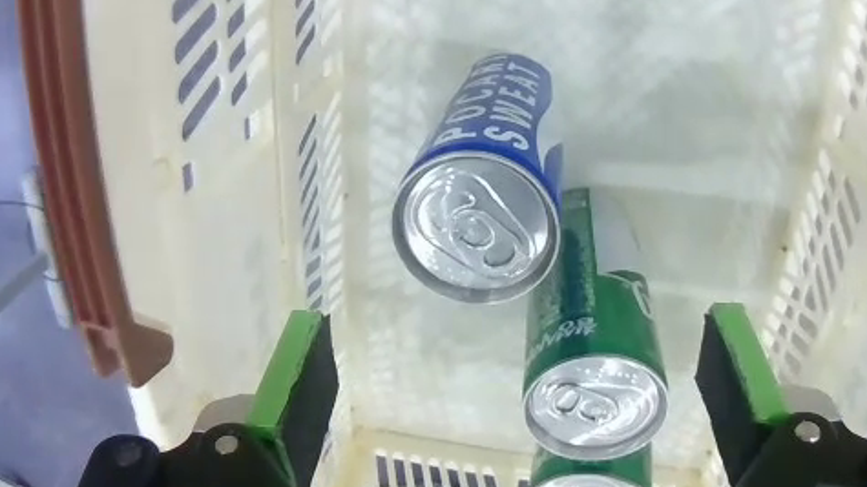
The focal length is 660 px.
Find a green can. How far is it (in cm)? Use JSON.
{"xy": [594, 385], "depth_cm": 21.4}
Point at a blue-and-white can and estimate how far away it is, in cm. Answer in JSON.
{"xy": [475, 212], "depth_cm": 19.4}
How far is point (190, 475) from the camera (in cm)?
8.6
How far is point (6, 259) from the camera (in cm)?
156.5
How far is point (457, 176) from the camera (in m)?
0.19
